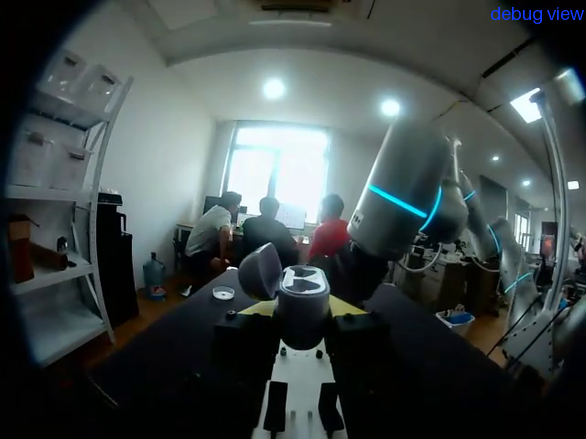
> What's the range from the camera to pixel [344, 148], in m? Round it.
approximately 2.9 m
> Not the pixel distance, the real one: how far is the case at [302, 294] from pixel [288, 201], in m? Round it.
approximately 2.9 m
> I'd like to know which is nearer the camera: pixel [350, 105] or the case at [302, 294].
the case at [302, 294]
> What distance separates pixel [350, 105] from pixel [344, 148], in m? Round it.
approximately 0.8 m
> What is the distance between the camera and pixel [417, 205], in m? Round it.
approximately 0.2 m
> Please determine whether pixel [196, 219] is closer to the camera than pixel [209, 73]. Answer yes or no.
no
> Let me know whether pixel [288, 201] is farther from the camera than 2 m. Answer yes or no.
yes
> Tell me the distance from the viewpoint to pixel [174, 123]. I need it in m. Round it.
approximately 1.7 m
